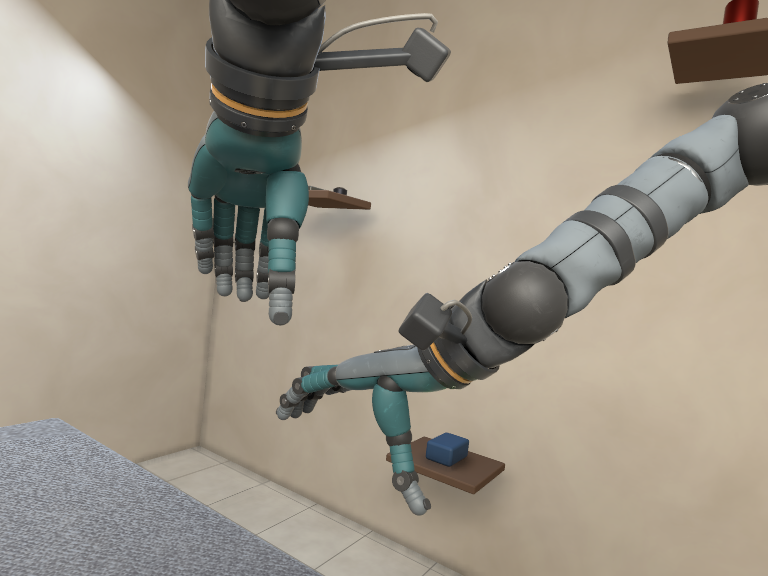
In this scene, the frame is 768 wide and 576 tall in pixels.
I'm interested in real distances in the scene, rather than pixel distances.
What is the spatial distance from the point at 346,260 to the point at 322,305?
0.236 meters

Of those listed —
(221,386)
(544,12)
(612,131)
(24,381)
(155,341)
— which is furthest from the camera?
(221,386)

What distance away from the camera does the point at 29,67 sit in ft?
5.951

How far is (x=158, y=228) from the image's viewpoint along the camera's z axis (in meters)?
2.301

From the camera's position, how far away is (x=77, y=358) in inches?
81.73

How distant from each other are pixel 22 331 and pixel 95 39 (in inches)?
47.12

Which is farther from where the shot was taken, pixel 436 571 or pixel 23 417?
pixel 23 417

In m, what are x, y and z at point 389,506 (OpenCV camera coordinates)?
(0.022, 0.869, 1.955)

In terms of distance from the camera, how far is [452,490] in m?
1.803

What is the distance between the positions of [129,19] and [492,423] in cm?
220.4

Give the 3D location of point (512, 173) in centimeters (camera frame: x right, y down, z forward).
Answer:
(44.5, -39.6, 170.0)

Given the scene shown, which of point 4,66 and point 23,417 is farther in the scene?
point 23,417

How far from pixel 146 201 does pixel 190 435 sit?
1.222m

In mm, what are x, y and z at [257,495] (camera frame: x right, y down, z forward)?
(-561, 920, 2179)

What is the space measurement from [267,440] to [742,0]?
230.9 centimetres

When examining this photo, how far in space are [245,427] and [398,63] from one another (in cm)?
239.0

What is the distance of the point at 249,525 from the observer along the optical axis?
1.937 m

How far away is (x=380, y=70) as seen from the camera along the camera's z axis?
2.023m

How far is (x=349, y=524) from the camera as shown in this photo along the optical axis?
79.78 inches

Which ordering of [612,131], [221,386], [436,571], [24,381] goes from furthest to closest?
[221,386] > [24,381] > [436,571] > [612,131]

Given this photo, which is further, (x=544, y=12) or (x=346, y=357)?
(x=346, y=357)

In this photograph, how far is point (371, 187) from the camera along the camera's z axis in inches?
80.19

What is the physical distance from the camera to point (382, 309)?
199.3 cm
